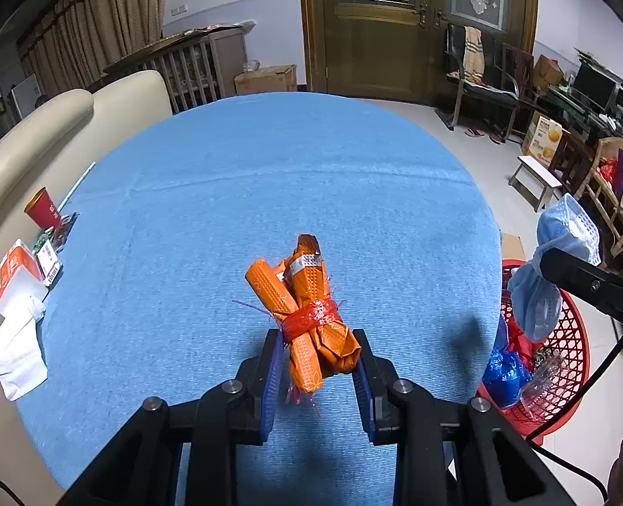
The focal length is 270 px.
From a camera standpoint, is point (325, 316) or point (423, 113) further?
point (423, 113)

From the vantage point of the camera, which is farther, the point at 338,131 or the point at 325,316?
the point at 338,131

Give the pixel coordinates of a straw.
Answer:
[73, 189]

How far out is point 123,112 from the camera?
0.572 meters

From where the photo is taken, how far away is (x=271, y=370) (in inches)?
3.51

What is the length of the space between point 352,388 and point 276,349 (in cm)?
10.6

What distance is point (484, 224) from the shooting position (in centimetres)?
27.8

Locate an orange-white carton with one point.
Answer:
[14, 271]

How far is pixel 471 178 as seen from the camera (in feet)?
1.120

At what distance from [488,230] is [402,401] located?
286mm

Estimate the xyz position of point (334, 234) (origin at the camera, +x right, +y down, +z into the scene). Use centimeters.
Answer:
(2.4, -2.0, 27.5)

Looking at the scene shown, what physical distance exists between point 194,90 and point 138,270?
2.097 m

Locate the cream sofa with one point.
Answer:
(34, 133)

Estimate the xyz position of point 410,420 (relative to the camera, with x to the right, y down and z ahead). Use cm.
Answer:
(2.7, 4.6, 5.9)

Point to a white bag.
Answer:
[17, 353]

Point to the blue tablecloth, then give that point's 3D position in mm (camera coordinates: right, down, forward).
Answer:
(271, 181), at (-54, -96, 343)

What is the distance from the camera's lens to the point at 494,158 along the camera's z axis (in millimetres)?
1568

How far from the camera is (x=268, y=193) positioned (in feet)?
1.067

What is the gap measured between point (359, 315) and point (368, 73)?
103.75 inches

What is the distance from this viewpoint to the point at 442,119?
77.88 inches

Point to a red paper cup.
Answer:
(42, 209)

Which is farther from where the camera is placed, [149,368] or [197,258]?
[197,258]

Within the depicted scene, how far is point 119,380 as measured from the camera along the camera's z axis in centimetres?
17.9
